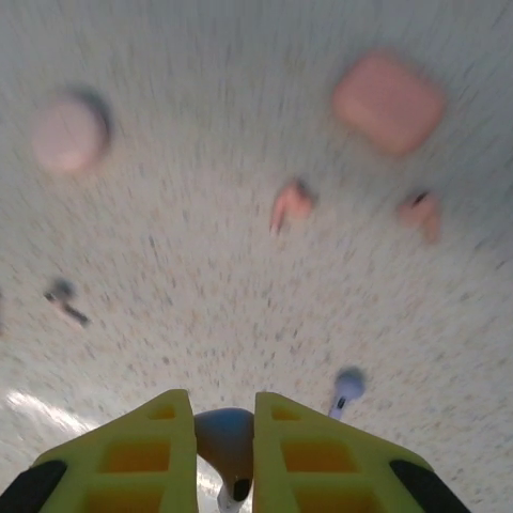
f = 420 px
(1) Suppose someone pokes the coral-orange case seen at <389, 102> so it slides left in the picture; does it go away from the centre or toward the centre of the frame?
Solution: Toward the centre
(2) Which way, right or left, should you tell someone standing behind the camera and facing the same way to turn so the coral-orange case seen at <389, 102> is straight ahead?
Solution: Right
